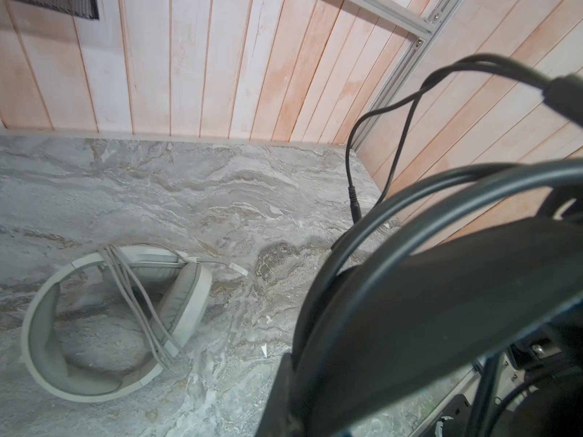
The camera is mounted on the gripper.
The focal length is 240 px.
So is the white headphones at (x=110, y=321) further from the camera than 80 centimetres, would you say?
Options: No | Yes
No
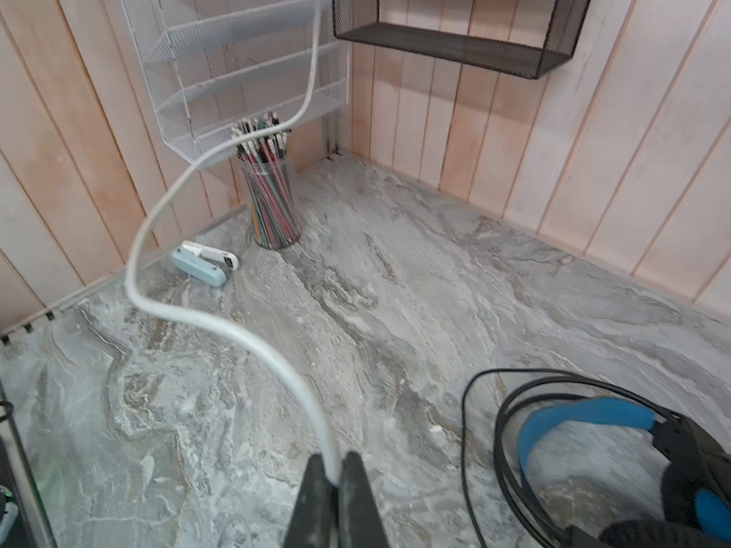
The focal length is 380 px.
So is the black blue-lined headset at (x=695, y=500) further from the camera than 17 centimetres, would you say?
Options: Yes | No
Yes
